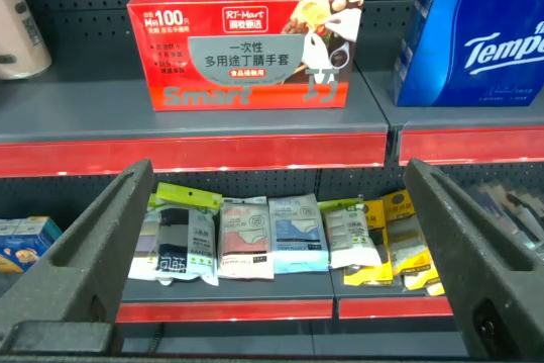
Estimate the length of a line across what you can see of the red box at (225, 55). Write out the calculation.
True span ≈ 23.7 cm
Endpoints: (140, 55), (352, 55)
Apparent span = 352 - 140 = 212 px
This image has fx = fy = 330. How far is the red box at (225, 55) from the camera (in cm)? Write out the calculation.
Distance = focal length · true span / apparent span = 330 · 23.7 / 212 = 36.9 cm
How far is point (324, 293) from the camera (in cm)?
69.8
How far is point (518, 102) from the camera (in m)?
0.399
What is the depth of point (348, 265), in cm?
71.9
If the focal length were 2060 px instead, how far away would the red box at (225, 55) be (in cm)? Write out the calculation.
Distance = focal length · true span / apparent span = 2060 · 23.7 / 212 = 230.3 cm
